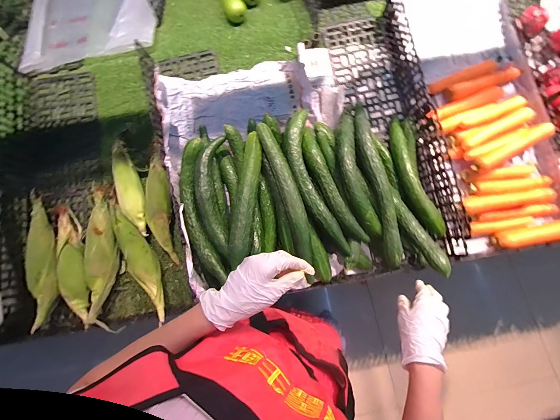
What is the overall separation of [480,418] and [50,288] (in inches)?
64.41

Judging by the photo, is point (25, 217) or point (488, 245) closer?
point (25, 217)

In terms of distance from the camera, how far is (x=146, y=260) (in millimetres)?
676

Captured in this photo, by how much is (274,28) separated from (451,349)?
5.138ft

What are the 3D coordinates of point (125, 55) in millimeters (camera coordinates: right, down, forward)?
(-450, -451, 788)

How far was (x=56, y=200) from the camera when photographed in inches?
28.08

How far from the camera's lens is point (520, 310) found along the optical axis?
133.5 cm

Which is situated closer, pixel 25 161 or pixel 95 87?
pixel 25 161

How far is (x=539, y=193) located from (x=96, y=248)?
1.150 metres

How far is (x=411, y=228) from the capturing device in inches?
25.94

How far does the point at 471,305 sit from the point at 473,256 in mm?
985

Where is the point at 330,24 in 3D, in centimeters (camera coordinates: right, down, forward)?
(15.2, -55.7, 81.2)

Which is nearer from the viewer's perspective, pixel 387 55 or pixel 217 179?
pixel 217 179

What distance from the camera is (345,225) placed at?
66.0 cm

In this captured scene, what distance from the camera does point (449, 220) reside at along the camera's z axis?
0.709m

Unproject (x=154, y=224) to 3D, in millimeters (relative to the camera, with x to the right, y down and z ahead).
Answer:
(-322, 37, 691)

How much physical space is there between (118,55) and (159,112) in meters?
0.247

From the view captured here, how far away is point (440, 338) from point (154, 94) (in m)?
0.835

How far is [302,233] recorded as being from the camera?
24.63 inches

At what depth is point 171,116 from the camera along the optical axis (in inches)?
29.42

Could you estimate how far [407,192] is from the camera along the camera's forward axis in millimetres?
705
